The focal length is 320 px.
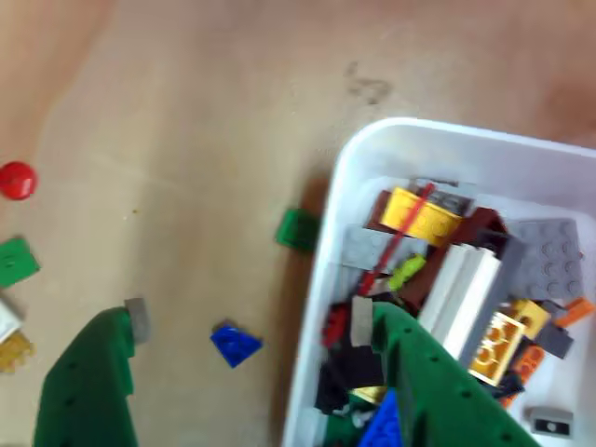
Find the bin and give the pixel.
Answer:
[419,130]

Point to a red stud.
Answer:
(17,180)

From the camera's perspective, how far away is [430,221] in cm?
19.3
